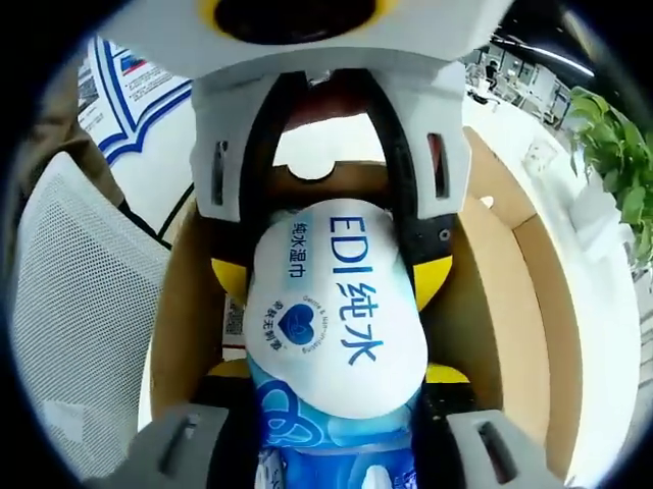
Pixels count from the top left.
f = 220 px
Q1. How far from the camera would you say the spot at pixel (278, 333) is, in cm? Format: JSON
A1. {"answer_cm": 7.7}

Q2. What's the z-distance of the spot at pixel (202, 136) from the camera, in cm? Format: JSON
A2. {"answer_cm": 6.0}

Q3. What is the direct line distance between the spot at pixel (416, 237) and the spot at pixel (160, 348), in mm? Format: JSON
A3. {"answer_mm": 130}

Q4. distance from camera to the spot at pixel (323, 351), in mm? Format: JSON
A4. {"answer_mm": 72}

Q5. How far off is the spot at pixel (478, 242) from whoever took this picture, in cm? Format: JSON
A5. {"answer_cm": 9.8}

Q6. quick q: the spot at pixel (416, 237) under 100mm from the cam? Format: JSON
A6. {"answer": true}

